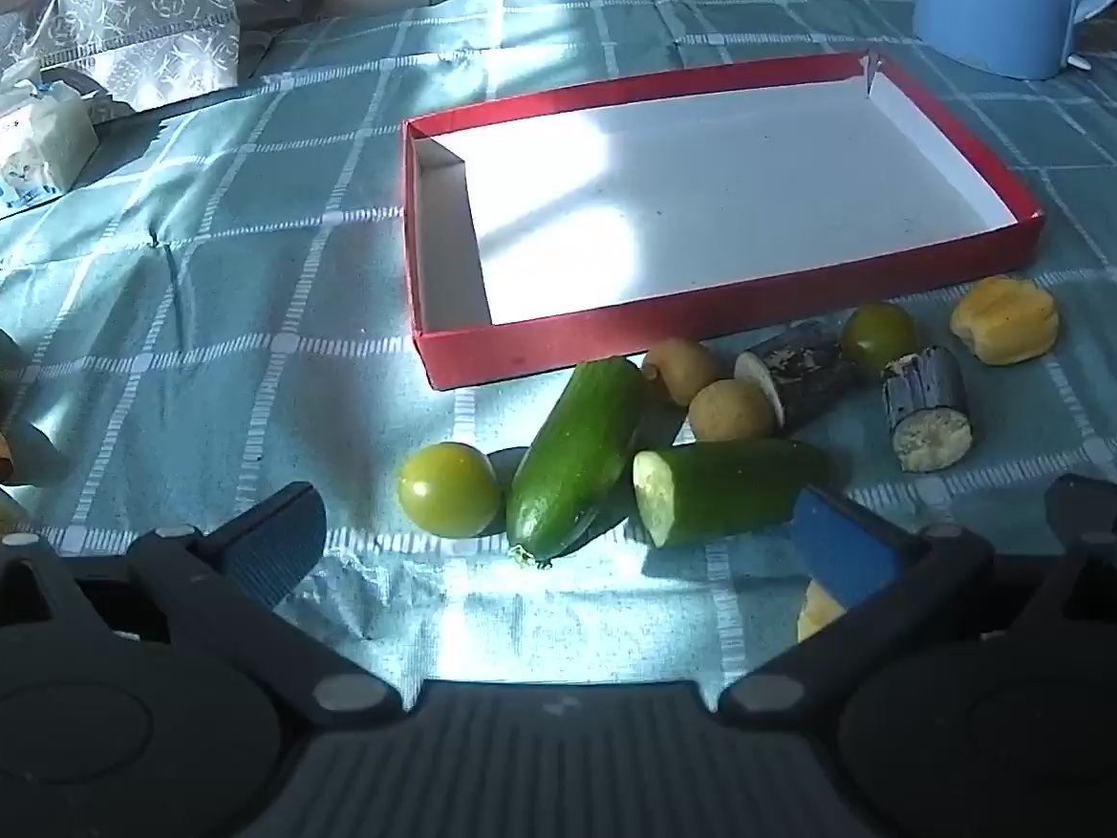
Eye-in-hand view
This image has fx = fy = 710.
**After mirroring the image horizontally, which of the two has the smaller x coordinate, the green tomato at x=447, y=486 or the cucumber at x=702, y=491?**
The cucumber.

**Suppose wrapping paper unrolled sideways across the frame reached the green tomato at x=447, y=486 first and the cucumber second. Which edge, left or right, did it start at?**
Left.

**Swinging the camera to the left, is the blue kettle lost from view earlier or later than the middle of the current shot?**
Earlier.

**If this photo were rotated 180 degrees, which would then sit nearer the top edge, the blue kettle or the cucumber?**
The cucumber.

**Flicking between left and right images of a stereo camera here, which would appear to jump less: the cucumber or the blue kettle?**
The blue kettle.

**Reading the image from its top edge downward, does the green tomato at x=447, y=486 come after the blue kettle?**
Yes.

